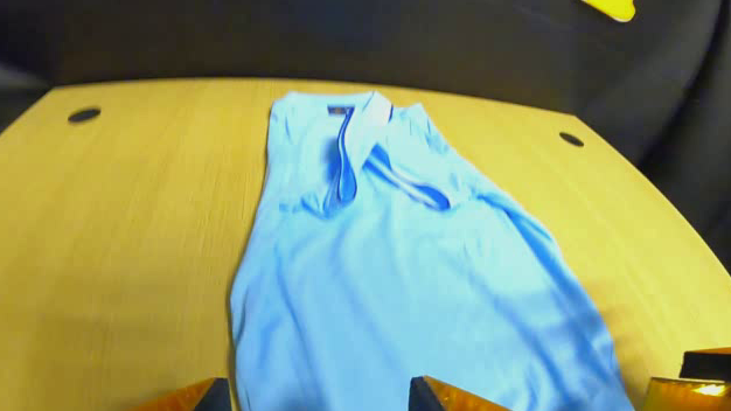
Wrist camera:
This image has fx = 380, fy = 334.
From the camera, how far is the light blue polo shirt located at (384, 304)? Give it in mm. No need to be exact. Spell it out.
Two hundred seventy-two millimetres
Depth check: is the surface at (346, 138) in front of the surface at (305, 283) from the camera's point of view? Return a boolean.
False
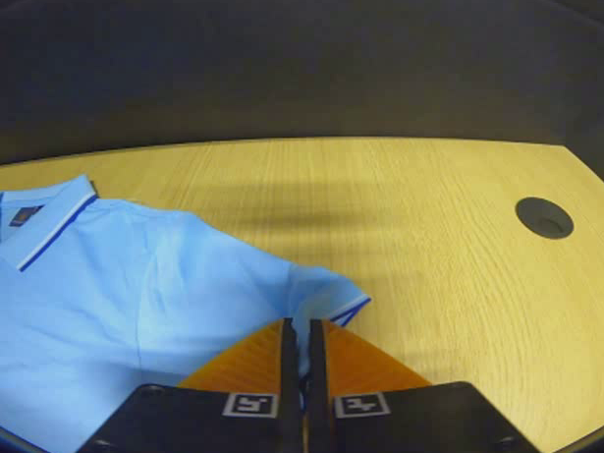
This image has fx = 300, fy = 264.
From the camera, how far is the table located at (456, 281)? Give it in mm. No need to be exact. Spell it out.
One hundred sixty-one millimetres
